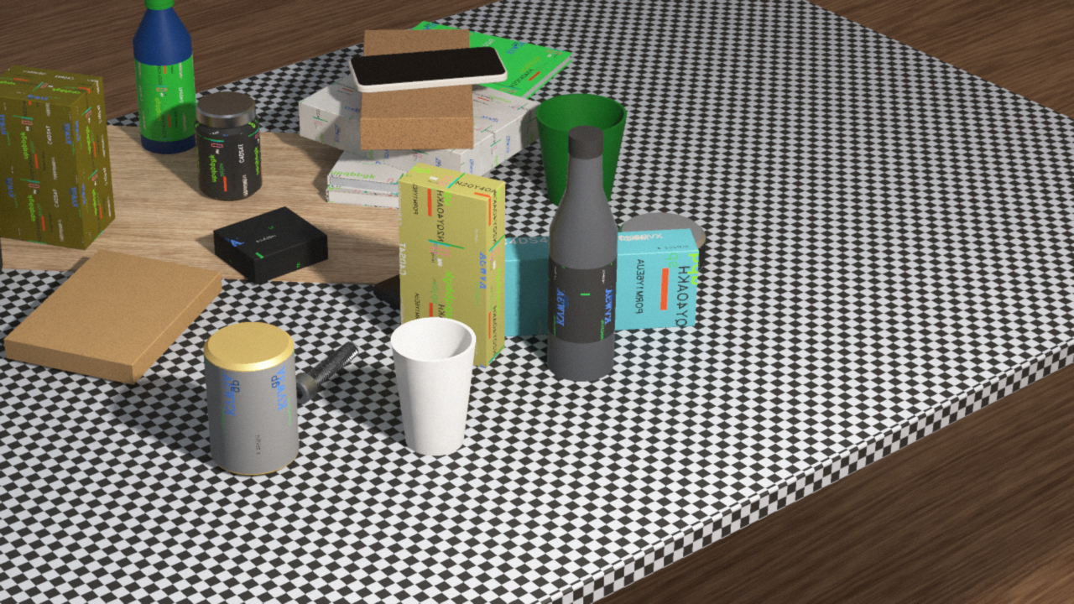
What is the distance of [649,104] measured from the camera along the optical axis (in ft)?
8.314

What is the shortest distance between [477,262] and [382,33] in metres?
0.508

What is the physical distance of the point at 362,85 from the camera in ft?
7.554

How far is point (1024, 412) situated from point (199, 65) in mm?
1786

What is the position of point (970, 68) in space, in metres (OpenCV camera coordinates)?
(0.824, -0.444, 4.365)

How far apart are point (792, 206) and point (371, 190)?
1.401 feet

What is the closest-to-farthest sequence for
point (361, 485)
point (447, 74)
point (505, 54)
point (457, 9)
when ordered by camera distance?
point (361, 485) → point (447, 74) → point (505, 54) → point (457, 9)

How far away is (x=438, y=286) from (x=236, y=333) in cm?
21.9

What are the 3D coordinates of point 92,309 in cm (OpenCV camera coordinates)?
(-40.5, 0.7, 209.4)

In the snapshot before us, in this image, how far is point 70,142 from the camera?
217.2 cm

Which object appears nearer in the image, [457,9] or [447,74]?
[447,74]

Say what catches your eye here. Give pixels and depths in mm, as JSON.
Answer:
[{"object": "jar", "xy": [227, 146], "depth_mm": 2284}, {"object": "box", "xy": [270, 245], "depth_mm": 2187}]

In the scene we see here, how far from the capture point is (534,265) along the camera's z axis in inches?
81.55

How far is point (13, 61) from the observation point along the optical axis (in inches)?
170.99

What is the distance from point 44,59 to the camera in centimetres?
435.4

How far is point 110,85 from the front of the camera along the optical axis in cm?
425.5

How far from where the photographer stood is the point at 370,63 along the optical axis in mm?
2348

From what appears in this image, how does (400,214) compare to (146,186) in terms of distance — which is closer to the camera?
(400,214)
